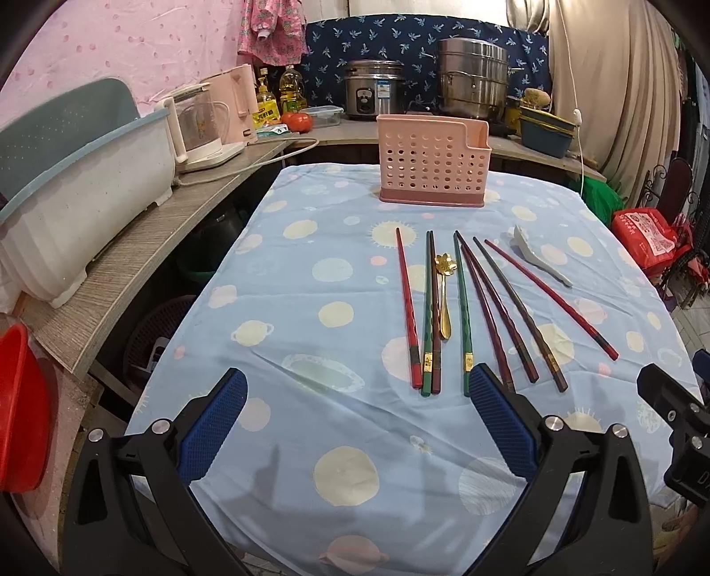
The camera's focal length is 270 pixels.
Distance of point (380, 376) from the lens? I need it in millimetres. 218 millimeters
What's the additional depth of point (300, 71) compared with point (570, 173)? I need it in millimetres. 292 millimeters
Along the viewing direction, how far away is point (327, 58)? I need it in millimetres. 941 millimeters
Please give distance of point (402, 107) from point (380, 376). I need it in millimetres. 1083 millimeters
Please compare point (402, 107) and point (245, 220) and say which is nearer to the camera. Point (245, 220)
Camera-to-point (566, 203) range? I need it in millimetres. 445 millimeters
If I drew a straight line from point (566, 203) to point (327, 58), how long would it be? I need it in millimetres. 1181 millimeters
